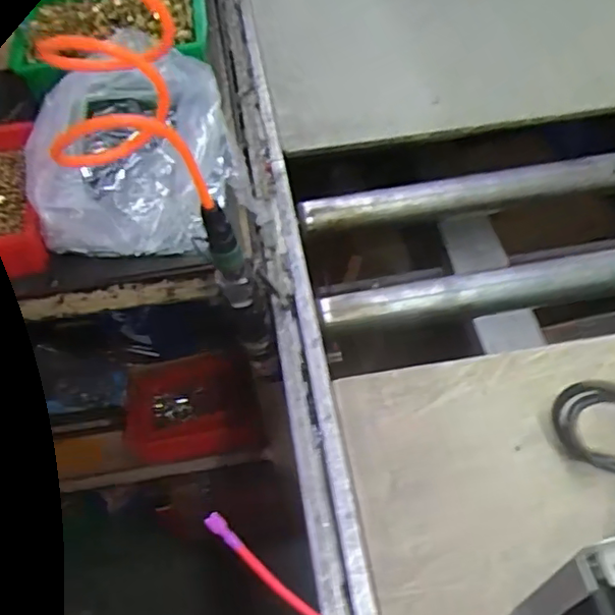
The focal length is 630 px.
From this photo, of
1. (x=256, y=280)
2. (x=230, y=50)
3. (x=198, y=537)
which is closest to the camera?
(x=256, y=280)

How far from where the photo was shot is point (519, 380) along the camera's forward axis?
576 mm

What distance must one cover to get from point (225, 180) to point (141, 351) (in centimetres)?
40.1

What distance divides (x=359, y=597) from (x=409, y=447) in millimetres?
129

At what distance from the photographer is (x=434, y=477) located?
1.724 ft

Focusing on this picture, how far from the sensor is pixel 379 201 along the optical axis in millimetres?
749

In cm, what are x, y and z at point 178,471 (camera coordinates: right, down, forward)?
(-19.7, 25.1, 96.2)

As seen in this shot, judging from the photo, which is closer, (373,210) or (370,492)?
(370,492)

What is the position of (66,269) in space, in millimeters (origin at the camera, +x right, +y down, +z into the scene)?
(-255, -40, 667)

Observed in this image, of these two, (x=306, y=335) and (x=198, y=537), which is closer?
(x=306, y=335)

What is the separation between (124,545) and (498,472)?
94.3 centimetres

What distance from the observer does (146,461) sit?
0.940 metres

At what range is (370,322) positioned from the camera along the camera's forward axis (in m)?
0.661

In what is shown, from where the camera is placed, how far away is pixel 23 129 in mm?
719

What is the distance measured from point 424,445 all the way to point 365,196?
0.325 meters

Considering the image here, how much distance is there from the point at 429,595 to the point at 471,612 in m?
0.034

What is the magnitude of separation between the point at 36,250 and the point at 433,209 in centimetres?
45.0

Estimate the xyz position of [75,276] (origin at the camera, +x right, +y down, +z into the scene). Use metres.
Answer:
(-0.243, -0.033, 0.661)

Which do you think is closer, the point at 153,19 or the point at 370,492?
the point at 370,492

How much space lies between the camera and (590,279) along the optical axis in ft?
2.205

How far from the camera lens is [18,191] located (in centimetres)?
68.5

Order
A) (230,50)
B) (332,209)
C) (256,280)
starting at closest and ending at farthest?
(256,280), (332,209), (230,50)

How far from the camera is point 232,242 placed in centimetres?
53.8
